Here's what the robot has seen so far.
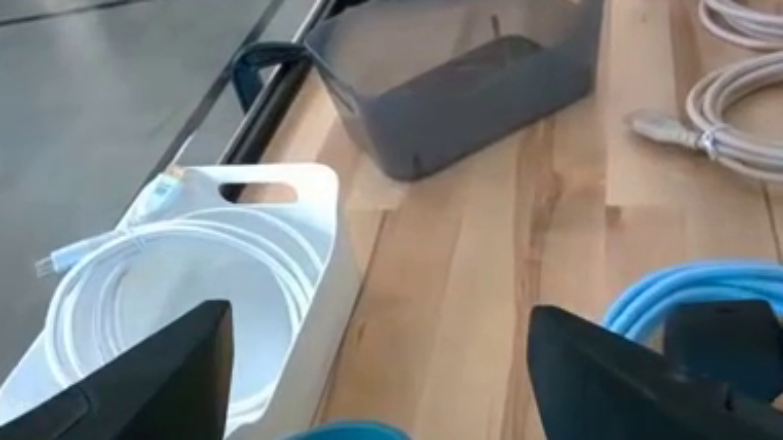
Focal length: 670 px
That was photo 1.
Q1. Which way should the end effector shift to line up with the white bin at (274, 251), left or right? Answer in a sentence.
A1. For alignment with the white bin at (274, 251), the direction of travel is left.

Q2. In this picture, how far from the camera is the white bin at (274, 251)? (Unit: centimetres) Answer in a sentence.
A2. The white bin at (274, 251) is at a depth of 40.1 centimeters.

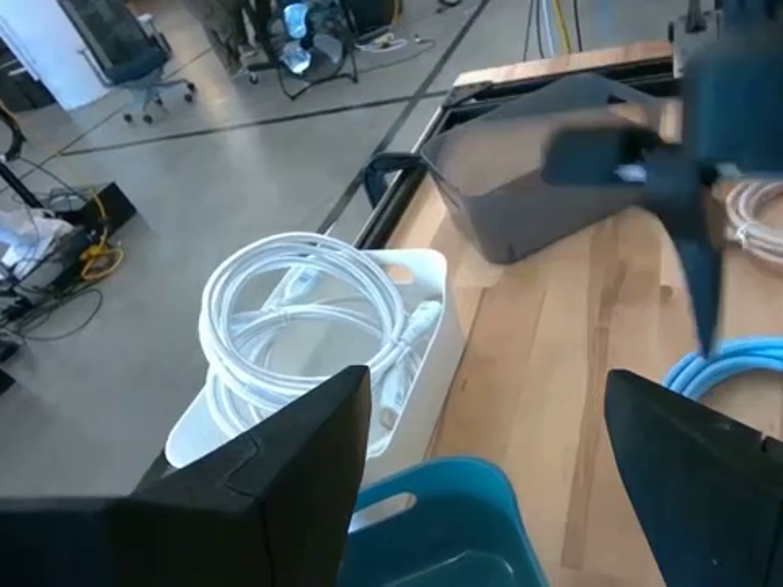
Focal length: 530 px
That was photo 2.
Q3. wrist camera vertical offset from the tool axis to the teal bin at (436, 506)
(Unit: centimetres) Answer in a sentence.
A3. Relative to where the jaws point in the wrist view, the teal bin at (436, 506) is 13.8 centimeters down.

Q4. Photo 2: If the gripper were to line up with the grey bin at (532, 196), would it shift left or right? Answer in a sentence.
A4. In the photo, the grey bin at (532, 196) is found to the right of the gripper.

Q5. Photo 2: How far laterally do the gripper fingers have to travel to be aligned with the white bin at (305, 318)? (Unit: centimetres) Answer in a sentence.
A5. The horizontal offset in the image from the tool tip to the white bin at (305, 318) is 11.3 centimeters left.

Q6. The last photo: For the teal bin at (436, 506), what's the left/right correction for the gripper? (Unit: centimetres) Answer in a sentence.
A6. Measured sideways from the fingers, the position of the teal bin at (436, 506) is 1.3 centimeters left.

